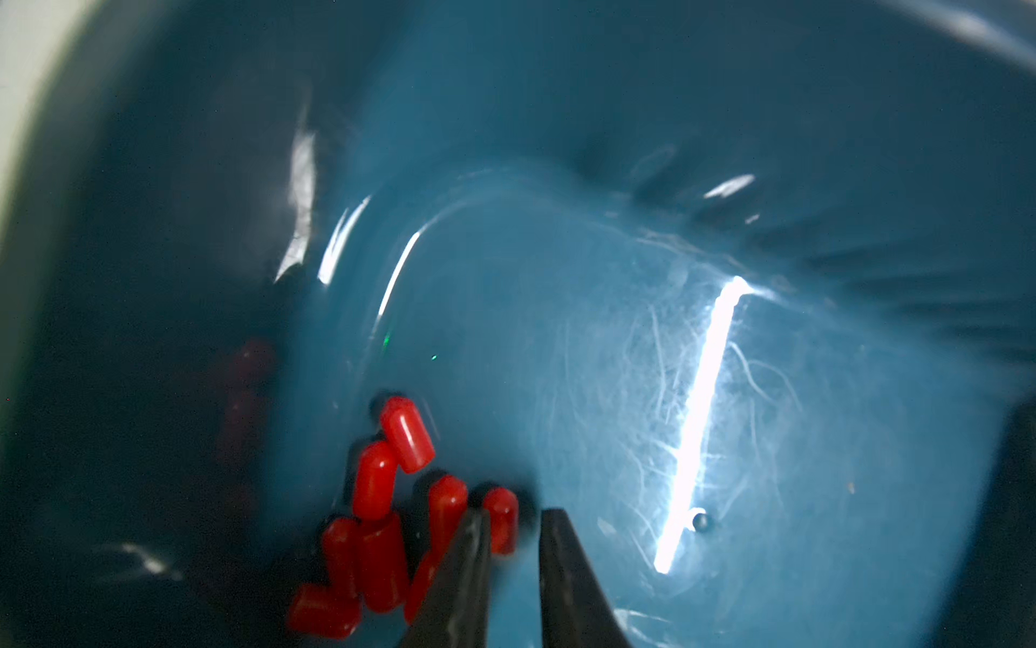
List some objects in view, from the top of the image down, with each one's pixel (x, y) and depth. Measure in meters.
1. red capsule: [402, 424], 0.089 m
2. red capsule: [373, 493], 0.089 m
3. red capsule: [448, 496], 0.092 m
4. red capsule: [502, 504], 0.094 m
5. red capsule: [338, 540], 0.090 m
6. red capsule: [382, 562], 0.089 m
7. red capsule: [424, 576], 0.094 m
8. red capsule: [314, 609], 0.091 m

